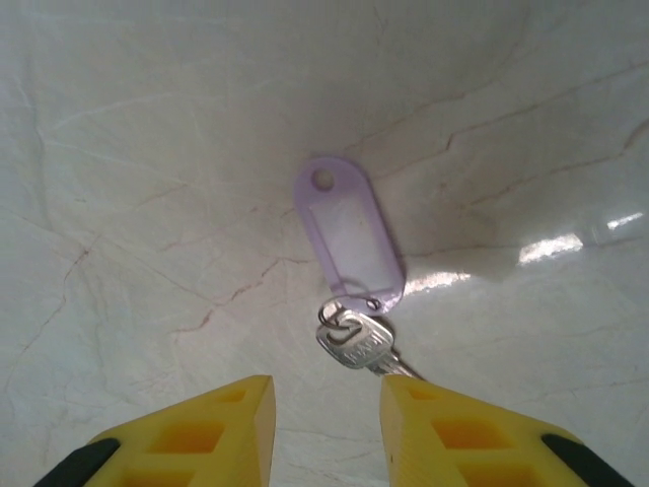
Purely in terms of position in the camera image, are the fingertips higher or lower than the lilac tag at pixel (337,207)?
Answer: Lower
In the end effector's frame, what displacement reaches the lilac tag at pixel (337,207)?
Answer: Right by 0.3 cm; up by 3.4 cm; forward by 3.4 cm
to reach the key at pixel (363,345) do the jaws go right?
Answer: Yes
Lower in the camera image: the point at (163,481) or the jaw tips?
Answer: The point at (163,481)
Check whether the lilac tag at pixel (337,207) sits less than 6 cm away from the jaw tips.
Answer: Yes
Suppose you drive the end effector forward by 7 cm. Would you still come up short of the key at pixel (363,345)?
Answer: No
